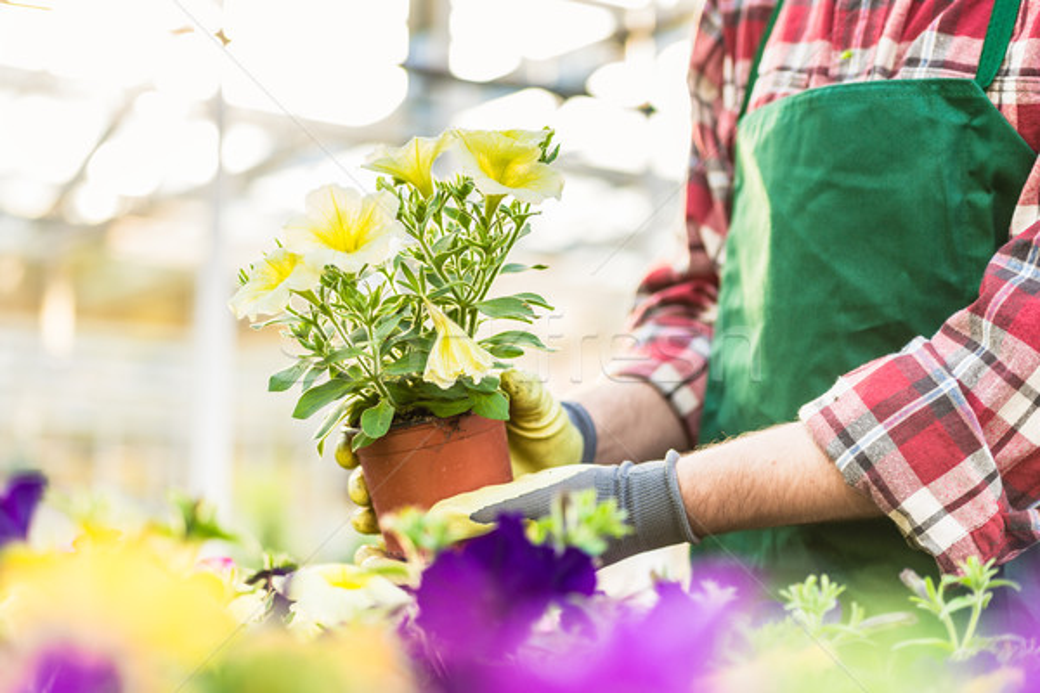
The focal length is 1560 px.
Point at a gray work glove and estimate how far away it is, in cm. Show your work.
Pixel: (607, 482)
Edge pixels: (437, 503), (683, 506)
Span in the image = √((683 - 437)² + (506 - 503)²) = 246 px
Real span ≈ 20.0 cm
Depth = focal length · real span / span in the image = 1560 · 20.0 / 246 = 126.8 cm
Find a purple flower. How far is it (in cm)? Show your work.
Pixel: (494, 593)
Edge pixels: (420, 629), (579, 551)
Span in the image = √((579 - 420)² + (629 - 551)²) = 177 px
Real span ≈ 8.0 cm
Depth = focal length · real span / span in the image = 1560 · 8.0 / 177 = 70.5 cm
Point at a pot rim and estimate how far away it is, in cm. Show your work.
Pixel: (432, 437)
Edge pixels: (357, 451), (503, 421)
Span in the image = √((503 - 357)² + (451 - 421)²) = 149 px
Real span ≈ 11.3 cm
Depth = focal length · real span / span in the image = 1560 · 11.3 / 149 = 118.3 cm
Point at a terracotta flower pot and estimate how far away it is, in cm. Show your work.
Pixel: (434, 463)
Edge pixels: (368, 485), (505, 439)
Span in the image = √((505 - 368)² + (485 - 439)²) = 145 px
Real span ≈ 11.1 cm
Depth = focal length · real span / span in the image = 1560 · 11.1 / 145 = 119.4 cm
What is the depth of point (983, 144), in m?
1.405
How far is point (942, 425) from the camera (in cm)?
125.8
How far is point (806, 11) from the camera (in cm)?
158.5
